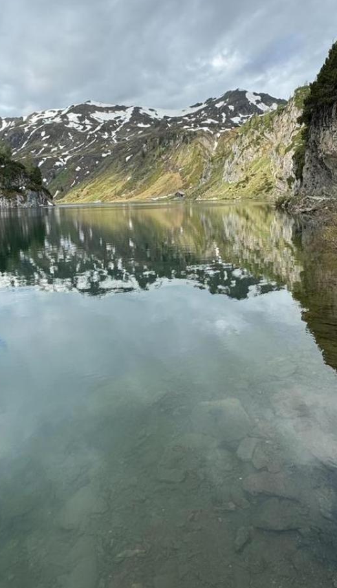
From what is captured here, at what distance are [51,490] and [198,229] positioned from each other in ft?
229

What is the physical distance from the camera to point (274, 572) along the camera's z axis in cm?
823

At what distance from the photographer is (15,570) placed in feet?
27.8

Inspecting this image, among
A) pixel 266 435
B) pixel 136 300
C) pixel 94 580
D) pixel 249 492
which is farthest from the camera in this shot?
pixel 136 300

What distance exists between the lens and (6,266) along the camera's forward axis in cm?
4402

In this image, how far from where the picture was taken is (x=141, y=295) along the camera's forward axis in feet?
100.0

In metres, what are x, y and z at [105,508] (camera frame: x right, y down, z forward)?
(-1.42, 4.74, 9.92)

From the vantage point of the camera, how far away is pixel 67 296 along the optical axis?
30.9 meters

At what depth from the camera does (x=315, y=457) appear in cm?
1157

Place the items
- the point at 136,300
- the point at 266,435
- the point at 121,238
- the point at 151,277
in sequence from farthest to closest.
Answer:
1. the point at 121,238
2. the point at 151,277
3. the point at 136,300
4. the point at 266,435

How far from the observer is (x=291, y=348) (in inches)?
749

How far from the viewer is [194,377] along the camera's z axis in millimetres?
16580

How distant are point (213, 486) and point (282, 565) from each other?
2445mm

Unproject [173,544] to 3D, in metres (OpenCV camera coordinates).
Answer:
(0.08, 4.89, 8.86)

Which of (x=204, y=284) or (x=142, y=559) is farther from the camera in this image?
(x=204, y=284)

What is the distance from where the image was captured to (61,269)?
42247 mm

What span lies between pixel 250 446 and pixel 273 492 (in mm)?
1811

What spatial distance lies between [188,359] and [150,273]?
20.9 meters

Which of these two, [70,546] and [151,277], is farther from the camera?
[151,277]

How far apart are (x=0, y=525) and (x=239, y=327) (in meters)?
15.1

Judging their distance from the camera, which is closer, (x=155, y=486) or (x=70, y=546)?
(x=70, y=546)

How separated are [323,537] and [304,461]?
2.57 metres

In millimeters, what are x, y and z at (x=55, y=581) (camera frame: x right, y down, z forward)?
(-2086, 5207, 8232)
